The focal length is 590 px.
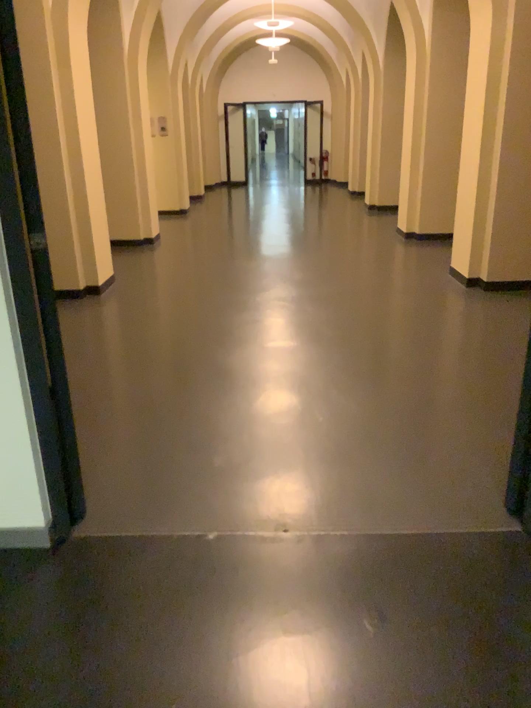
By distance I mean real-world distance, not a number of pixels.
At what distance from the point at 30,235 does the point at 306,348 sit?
2.46 metres

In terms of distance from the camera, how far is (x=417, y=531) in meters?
2.21

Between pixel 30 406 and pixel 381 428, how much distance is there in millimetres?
1717

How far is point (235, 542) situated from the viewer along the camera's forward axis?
2174 mm

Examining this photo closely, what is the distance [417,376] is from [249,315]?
1662mm

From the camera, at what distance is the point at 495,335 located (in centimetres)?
423

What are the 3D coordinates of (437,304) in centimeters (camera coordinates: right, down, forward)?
(145, -35, 498)

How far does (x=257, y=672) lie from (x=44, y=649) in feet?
2.06

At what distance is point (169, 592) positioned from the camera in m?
1.94

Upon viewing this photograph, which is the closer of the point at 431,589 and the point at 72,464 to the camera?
the point at 431,589

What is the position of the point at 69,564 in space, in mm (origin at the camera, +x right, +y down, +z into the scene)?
(-683, 762, 2068)

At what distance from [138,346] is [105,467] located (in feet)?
5.37

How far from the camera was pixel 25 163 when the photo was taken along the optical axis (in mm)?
1873

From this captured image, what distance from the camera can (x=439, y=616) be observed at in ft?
5.94

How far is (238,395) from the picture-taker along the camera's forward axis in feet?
11.3

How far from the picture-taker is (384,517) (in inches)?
90.5

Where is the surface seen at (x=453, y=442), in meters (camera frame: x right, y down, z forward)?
(0.90, 0.46, 2.83)

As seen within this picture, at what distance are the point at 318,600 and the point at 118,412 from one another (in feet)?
5.74

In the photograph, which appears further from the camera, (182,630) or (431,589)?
(431,589)

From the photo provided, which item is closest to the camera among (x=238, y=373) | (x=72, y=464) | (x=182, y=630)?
(x=182, y=630)

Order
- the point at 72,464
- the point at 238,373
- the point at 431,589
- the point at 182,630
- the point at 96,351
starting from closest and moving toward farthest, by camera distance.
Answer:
the point at 182,630 < the point at 431,589 < the point at 72,464 < the point at 238,373 < the point at 96,351

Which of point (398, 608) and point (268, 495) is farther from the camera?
point (268, 495)

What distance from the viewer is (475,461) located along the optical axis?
2656 mm
